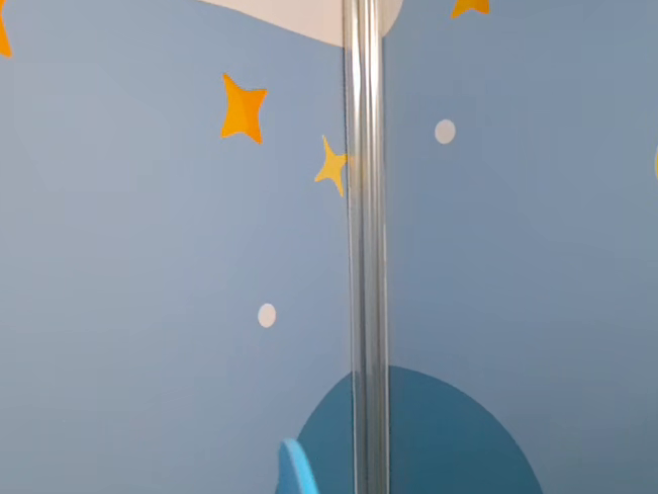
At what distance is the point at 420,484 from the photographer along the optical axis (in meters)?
0.835

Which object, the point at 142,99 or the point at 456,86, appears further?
the point at 456,86

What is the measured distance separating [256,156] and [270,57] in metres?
0.095

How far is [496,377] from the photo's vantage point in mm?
764

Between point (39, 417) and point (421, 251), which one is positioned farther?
point (421, 251)

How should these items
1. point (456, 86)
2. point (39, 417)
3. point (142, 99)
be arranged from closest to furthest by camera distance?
point (39, 417), point (142, 99), point (456, 86)

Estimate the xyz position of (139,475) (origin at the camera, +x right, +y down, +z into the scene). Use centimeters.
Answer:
(-17.4, 20.0, 61.7)

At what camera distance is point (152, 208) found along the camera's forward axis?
2.070ft

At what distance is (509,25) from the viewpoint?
0.741m

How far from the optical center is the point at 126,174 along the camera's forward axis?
0.611m

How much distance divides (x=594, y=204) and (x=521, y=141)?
0.103 m

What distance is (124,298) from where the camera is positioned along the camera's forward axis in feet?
1.990

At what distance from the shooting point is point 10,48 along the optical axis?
0.539 meters

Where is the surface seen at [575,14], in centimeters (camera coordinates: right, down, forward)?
(24.4, -20.3, 69.9)

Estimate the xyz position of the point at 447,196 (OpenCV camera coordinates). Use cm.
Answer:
(13.8, -4.6, 79.5)

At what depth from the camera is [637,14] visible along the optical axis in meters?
0.662

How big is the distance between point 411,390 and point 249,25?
424 millimetres

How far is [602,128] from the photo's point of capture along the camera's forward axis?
68.2 centimetres

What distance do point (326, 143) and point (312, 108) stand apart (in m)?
0.040

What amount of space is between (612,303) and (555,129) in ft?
0.577

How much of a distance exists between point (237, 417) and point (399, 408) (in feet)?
0.784

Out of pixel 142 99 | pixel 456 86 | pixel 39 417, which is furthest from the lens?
pixel 456 86
